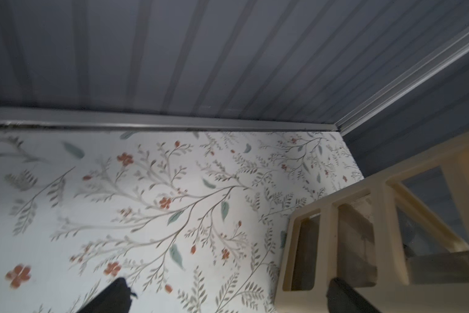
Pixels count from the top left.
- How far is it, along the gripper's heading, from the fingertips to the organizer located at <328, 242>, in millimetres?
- 136 millimetres
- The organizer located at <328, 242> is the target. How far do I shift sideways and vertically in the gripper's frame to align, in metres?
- right: 0.130 metres and down: 0.109 metres
